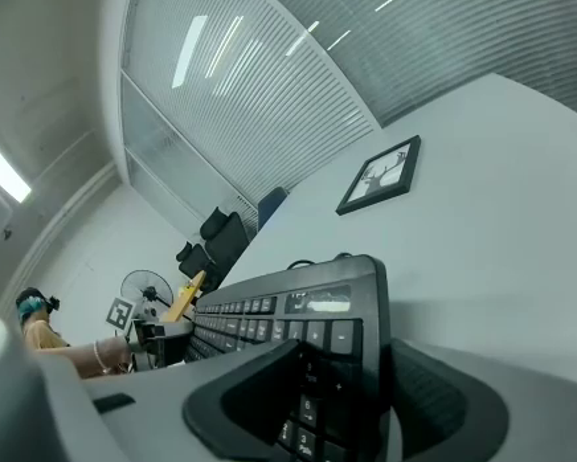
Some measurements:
viewer distance to the point at (310, 366): 98 mm.
distance camera to the point at (166, 254): 3188 mm.
the point at (265, 205) depth value: 1235 mm.
farther target (the point at (305, 183), the point at (332, 352)): The point at (305, 183).
viewer distance to the point at (275, 221): 783 mm.
